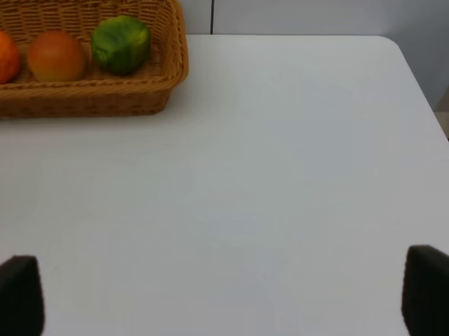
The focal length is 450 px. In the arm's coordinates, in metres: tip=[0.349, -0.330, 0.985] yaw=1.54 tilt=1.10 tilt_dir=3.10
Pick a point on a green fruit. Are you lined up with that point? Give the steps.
Green fruit: pixel (121, 38)
Spot straight below the gripper: below the image
Error right in the image ≈ -0.096 m
Error up in the image ≈ 0.383 m
Image right, in the arm's axes = (cos(yaw), sin(yaw)) = (cos(1.54), sin(1.54)) = (0.031, 1.000)
Image up, in the arm's axes = (-sin(yaw), cos(yaw)) = (-1.000, 0.031)
Move = error right * image right + error up * image up = -0.096 * (0.031, 1.000) + 0.383 * (-1.000, 0.031) = (-0.386, -0.084) m
Goal = tip + move = (0.349, -0.330) + (-0.386, -0.084) = (-0.037, -0.414) m
Distance to move = sqrt((-0.386)^2 + (-0.084)^2) = 0.395 m
Lined up (within 0.02 m)? 0.395 >= 0.02, so no
